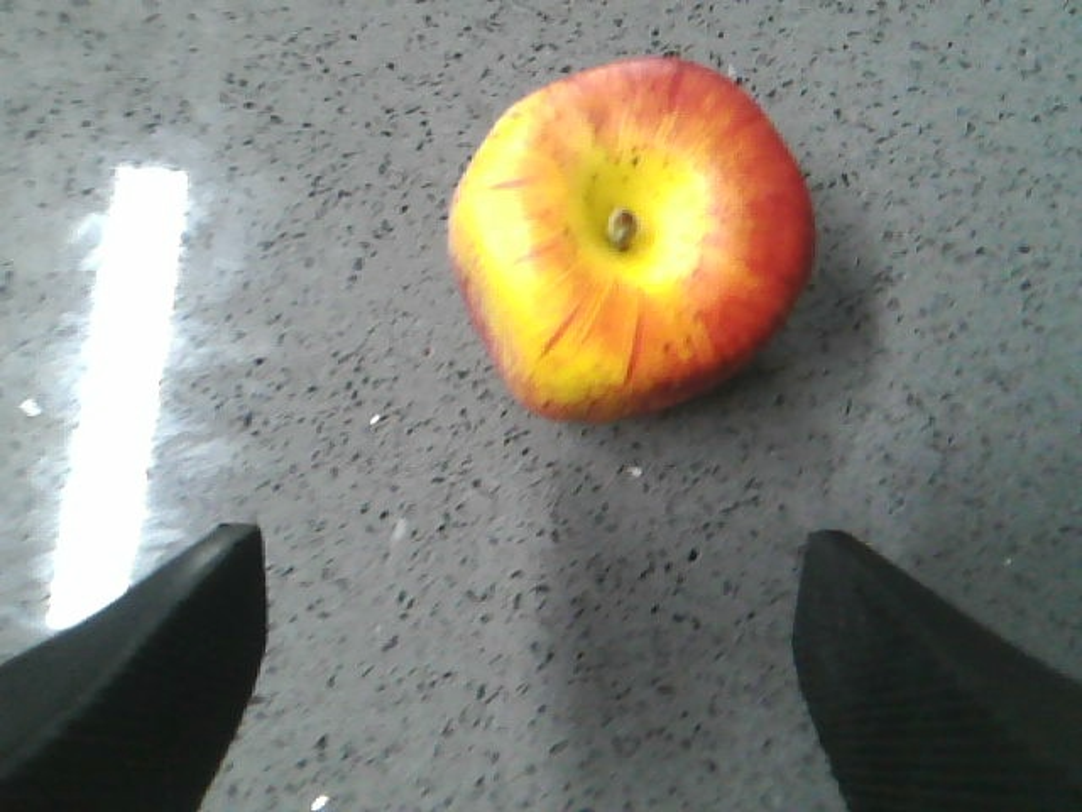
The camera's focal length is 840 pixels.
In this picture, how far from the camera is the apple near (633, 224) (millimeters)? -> The depth is 148 millimeters.
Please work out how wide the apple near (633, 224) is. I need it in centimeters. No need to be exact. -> Around 7 centimeters, I'd say.
